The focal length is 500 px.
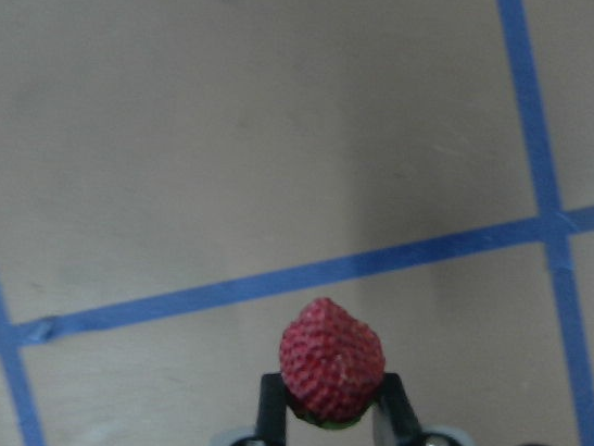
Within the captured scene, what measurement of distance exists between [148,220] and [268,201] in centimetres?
5.0

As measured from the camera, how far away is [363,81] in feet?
0.651

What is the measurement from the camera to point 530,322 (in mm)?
207

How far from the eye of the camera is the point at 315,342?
140 mm

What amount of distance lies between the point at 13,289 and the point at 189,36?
128 mm

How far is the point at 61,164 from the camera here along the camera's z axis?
204mm

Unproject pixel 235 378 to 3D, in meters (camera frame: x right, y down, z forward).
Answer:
(-0.026, 0.065, 0.212)

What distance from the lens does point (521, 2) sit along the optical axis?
19.4 cm

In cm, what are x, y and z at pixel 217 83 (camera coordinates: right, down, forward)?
(-3.1, -5.5, 20.0)

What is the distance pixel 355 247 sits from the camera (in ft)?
0.674

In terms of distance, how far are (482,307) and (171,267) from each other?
0.129 metres

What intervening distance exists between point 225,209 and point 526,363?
13.9 cm

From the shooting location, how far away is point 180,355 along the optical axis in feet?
0.694

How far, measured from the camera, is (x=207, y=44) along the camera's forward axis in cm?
19.8

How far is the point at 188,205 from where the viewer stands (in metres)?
0.205

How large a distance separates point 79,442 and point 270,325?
0.323ft

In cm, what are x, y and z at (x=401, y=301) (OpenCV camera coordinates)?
(4.3, 3.2, 20.7)

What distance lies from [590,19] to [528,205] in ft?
0.244
